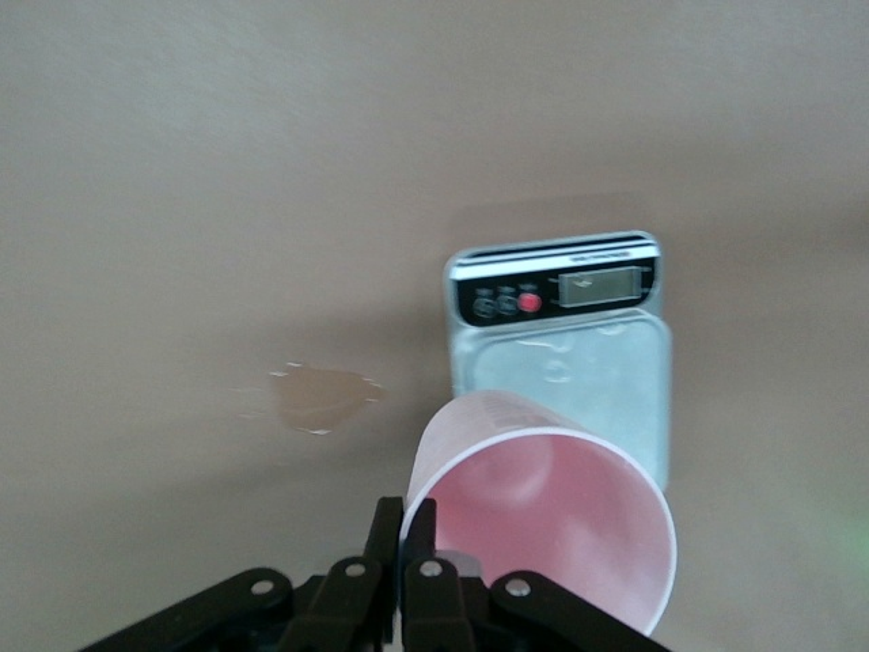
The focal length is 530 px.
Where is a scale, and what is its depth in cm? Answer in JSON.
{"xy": [553, 319], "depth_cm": 34.2}
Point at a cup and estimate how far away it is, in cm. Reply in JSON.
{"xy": [535, 495], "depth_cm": 21.6}
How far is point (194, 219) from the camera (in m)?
0.31
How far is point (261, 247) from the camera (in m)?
0.32
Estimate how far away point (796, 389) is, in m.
0.43
